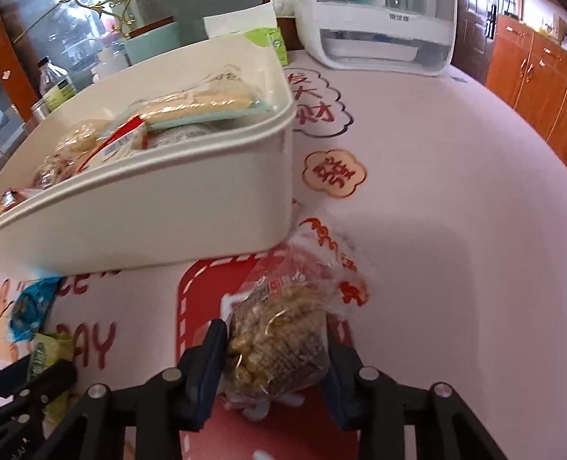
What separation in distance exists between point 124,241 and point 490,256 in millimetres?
238

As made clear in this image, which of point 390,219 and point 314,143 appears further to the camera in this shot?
point 314,143

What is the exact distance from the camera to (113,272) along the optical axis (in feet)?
0.514

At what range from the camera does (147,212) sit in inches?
4.23

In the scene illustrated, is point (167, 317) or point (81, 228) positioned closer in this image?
point (81, 228)

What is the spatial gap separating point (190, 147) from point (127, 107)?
0.288m

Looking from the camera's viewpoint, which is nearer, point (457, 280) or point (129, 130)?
point (457, 280)

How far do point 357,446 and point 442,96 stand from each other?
416 mm

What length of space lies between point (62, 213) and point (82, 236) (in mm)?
24

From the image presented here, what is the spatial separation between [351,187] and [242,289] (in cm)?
10.6

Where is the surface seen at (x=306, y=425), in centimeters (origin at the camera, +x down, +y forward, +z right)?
(9.1, 9.6, 1.2)

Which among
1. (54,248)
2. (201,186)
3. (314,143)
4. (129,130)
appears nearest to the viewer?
(201,186)

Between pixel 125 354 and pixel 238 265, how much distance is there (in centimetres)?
9.2

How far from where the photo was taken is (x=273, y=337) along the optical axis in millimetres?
94

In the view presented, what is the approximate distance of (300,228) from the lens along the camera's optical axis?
0.164m

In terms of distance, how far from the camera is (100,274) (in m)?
0.157

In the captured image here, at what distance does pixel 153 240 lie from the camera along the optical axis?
0.128 meters

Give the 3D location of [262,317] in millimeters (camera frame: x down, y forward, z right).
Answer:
(37, 103, -9)

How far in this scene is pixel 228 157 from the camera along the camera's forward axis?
8.7 cm

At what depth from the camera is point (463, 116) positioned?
0.838 feet

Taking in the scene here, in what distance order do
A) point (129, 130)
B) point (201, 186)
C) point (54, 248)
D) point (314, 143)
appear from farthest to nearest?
point (314, 143), point (129, 130), point (54, 248), point (201, 186)

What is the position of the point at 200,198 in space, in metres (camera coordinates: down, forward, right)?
(-0.014, 0.105, -0.035)

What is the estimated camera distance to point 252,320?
0.104m
